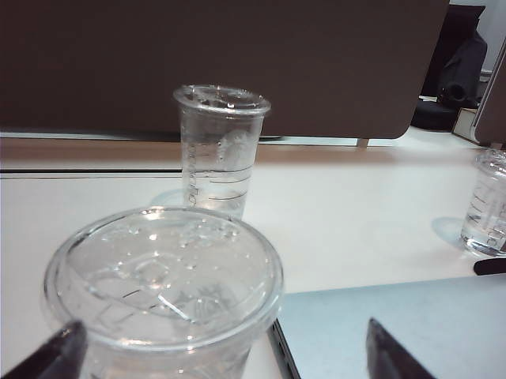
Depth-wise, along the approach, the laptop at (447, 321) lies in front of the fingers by fourteen centimetres.
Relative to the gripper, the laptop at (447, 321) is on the right.
